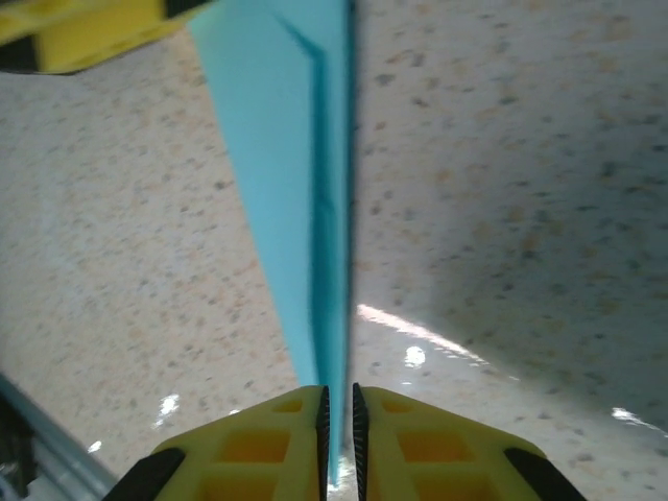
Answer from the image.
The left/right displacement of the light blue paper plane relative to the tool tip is 2.0cm to the left.
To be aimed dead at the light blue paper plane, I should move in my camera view up.
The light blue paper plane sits 12.4cm from the camera.
